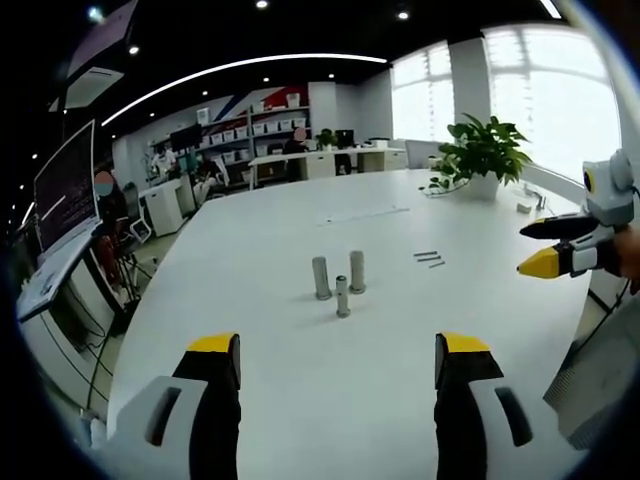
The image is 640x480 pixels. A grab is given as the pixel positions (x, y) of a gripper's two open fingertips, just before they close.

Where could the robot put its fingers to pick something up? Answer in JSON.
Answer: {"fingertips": [[328, 298], [355, 296]]}

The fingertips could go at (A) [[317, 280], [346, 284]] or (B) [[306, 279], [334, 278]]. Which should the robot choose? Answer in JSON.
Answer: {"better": "B", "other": "finger_hits_object"}

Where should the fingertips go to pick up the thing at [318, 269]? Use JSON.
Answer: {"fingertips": [[306, 281], [335, 274]]}

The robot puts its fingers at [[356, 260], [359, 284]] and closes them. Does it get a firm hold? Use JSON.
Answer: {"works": true}

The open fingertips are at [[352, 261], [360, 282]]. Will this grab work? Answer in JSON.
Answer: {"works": true}

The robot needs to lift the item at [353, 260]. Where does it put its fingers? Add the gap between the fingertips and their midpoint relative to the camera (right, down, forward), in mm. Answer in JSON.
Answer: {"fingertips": [[339, 267], [374, 275]], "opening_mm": 55, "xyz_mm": [35, 41, 308]}

